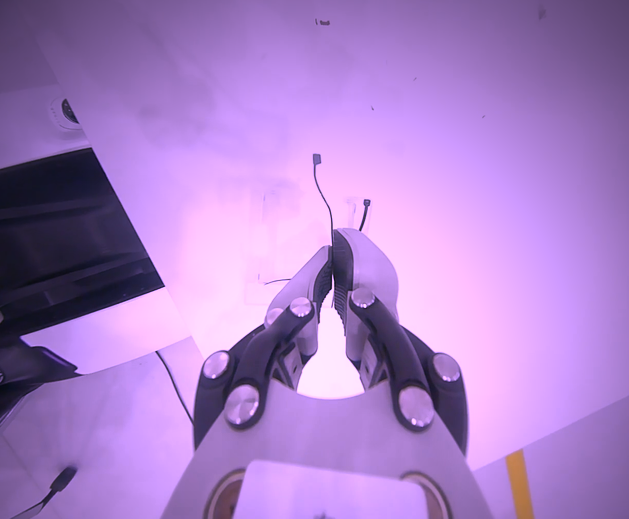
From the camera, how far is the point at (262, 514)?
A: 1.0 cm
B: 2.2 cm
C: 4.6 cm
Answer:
C
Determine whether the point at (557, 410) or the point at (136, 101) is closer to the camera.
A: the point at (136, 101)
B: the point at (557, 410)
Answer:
A
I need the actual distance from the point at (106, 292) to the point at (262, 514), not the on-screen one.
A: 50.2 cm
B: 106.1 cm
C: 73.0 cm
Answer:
C
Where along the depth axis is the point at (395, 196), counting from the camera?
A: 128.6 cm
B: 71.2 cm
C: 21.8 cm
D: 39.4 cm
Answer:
C
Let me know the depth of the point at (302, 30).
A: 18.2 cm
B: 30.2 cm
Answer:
A
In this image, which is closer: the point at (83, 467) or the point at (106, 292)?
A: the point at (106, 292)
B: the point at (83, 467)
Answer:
A
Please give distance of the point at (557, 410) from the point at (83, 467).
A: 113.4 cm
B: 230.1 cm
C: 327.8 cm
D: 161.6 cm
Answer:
D
